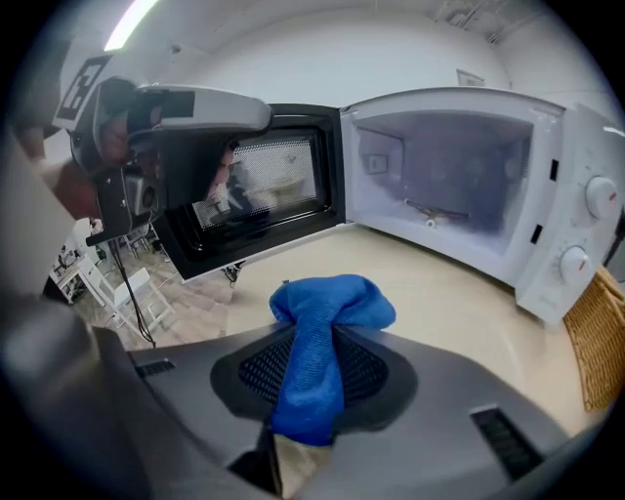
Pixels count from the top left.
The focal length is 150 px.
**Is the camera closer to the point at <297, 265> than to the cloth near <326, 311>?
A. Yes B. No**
B

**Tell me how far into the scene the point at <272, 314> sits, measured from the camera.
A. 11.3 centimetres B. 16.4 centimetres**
B

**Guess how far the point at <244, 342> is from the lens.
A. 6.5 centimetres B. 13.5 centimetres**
A

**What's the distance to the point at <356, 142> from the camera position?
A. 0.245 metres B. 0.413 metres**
A

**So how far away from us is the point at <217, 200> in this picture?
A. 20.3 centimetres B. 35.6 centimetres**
A

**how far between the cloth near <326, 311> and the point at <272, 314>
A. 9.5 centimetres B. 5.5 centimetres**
A

